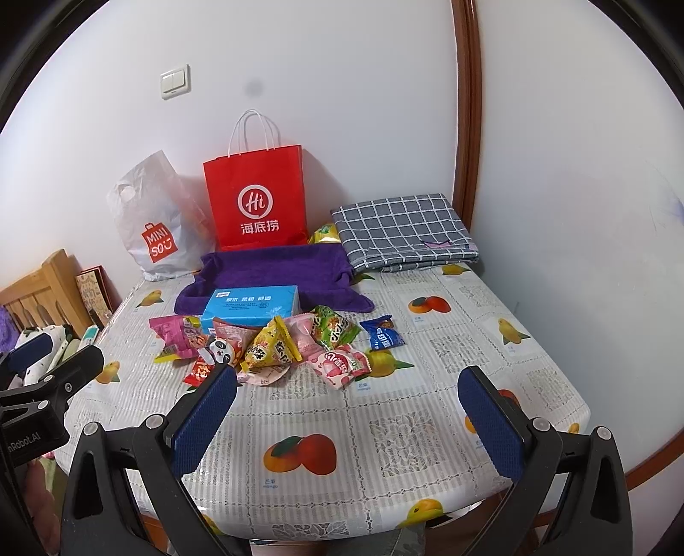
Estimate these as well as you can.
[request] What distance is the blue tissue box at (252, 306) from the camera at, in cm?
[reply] I'd say 39 centimeters.
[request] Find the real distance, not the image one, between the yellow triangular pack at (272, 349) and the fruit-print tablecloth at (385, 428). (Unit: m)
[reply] About 0.17 meters, straight-line.
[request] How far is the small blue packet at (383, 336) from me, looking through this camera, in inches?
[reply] Maybe 15 inches.
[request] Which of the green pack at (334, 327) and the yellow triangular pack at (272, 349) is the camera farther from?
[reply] The green pack is further.
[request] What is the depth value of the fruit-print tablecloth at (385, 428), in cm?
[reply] 28 centimeters.
